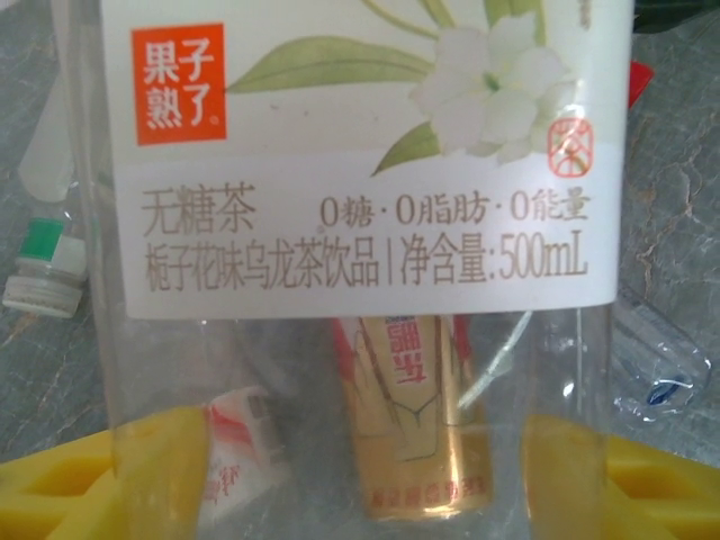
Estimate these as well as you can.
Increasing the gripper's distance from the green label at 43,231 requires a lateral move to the right.
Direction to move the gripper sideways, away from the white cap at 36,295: right.
